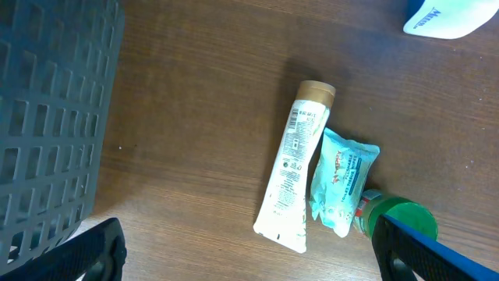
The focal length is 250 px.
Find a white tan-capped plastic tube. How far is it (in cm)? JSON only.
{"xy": [279, 225], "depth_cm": 32.6}
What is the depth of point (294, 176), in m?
0.315
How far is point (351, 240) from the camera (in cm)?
35.8
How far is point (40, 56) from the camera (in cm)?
19.5
